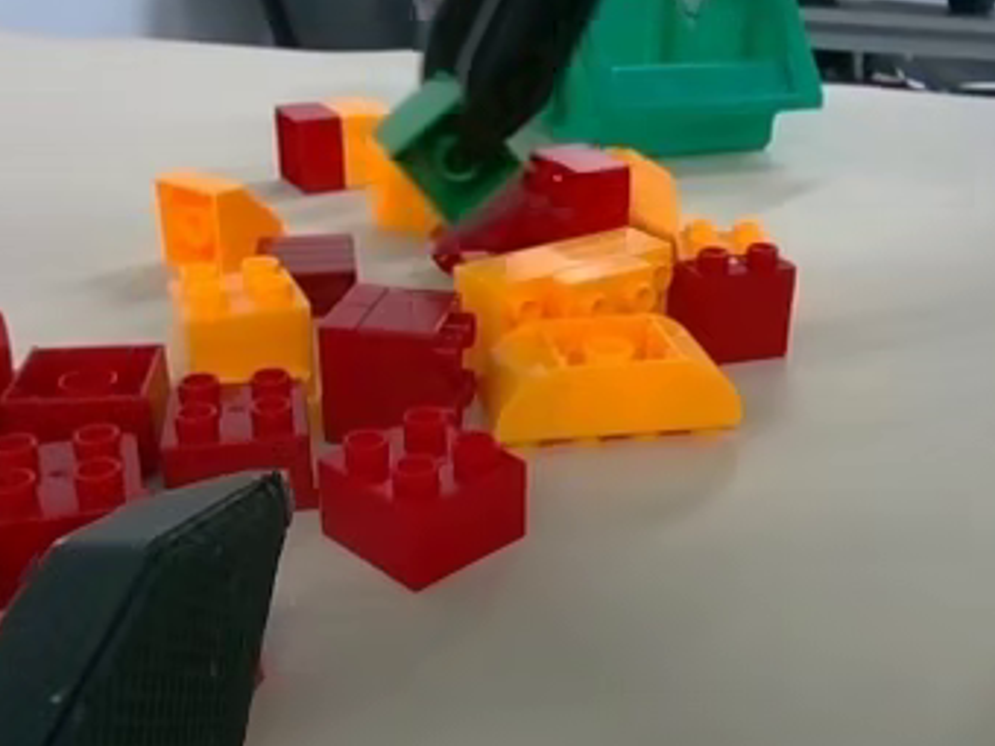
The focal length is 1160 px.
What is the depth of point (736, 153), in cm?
58.3
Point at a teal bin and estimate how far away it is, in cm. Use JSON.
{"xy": [695, 59], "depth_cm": 59.4}
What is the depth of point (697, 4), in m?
0.587
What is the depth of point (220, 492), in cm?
9.2
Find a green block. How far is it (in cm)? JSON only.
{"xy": [460, 179], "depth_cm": 35.0}
